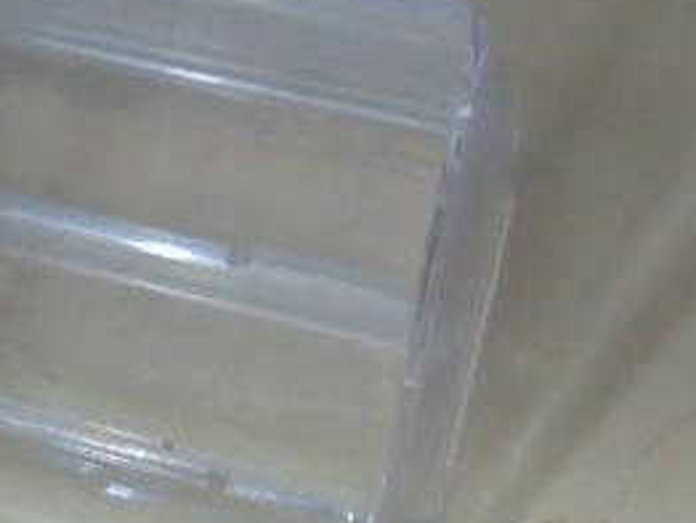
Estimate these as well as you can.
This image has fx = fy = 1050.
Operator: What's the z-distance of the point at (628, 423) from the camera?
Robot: About 0.179 meters from the camera.
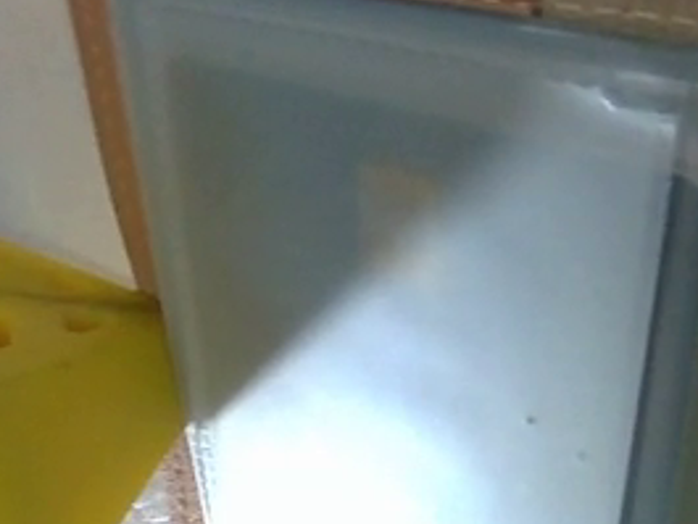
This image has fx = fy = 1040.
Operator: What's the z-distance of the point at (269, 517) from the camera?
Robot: About 0.125 meters from the camera.
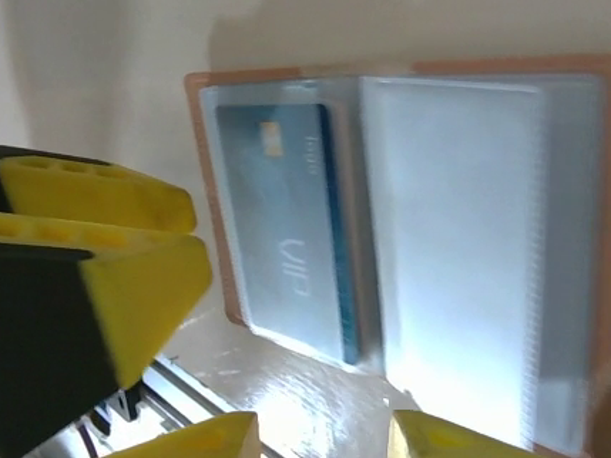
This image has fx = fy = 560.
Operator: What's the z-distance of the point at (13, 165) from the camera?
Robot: About 0.179 meters from the camera.
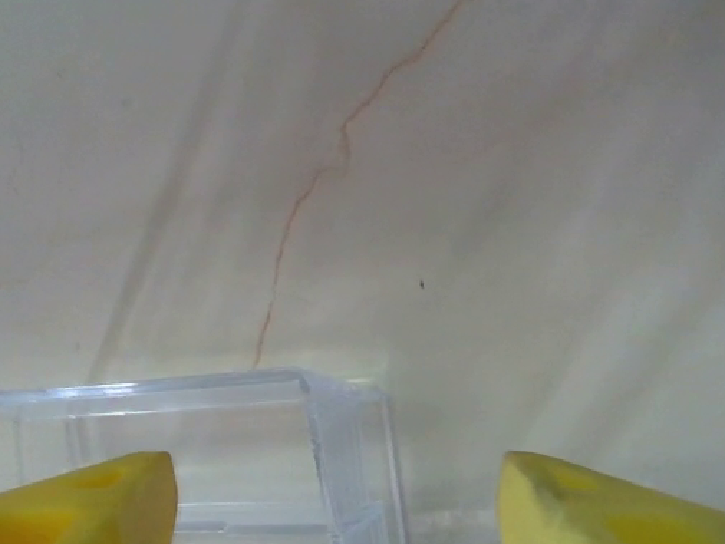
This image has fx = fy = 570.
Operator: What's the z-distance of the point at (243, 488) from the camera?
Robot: About 0.172 meters from the camera.
